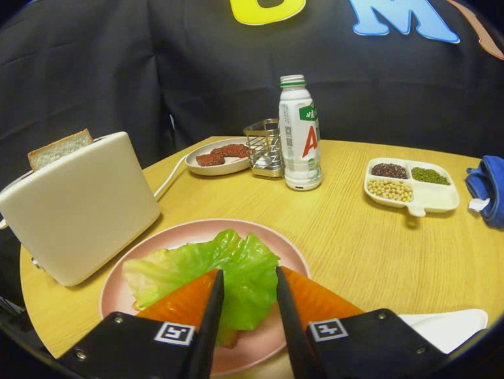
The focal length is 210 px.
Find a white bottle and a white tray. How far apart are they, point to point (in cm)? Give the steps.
White bottle: at (296, 107), depth ≈ 27.5 cm
White tray: at (433, 200), depth ≈ 22.0 cm
Offset across the image ≈ 24.5 cm
Depth offset = 27.5 - 22.0 = 5.5 cm
Straight-line distance = sqrt(offset across the image^2 + depth offset^2) = sqrt(24.5^2 + 5.5^2) = 25.1 cm
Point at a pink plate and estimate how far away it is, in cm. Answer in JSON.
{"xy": [261, 342], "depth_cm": 12.7}
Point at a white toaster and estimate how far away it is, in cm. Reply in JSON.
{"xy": [79, 206], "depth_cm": 19.4}
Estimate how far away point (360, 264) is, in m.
0.189
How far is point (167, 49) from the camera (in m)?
0.710
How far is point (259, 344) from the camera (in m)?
0.126
